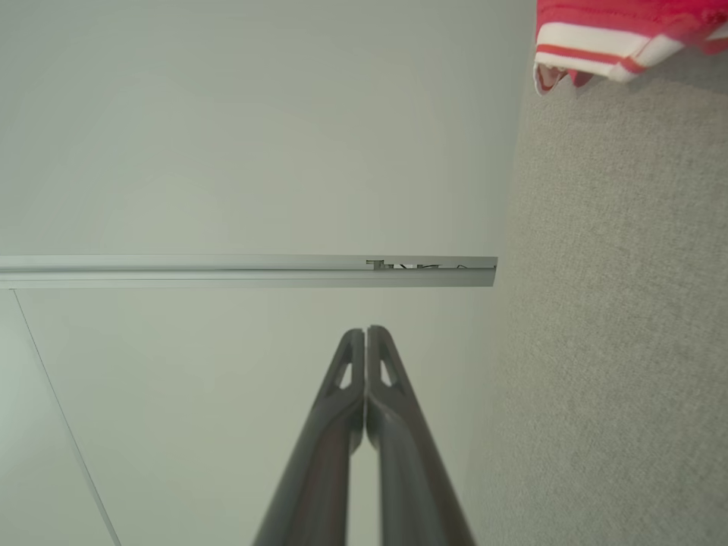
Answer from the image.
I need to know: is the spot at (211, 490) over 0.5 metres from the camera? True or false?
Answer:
True.
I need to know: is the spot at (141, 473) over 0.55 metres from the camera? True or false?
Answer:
True.
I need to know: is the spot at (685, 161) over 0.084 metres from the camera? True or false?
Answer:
True.
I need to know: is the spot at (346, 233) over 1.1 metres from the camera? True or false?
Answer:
False.
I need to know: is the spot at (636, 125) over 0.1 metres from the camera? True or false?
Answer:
True.
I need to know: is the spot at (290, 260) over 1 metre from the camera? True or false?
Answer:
False.
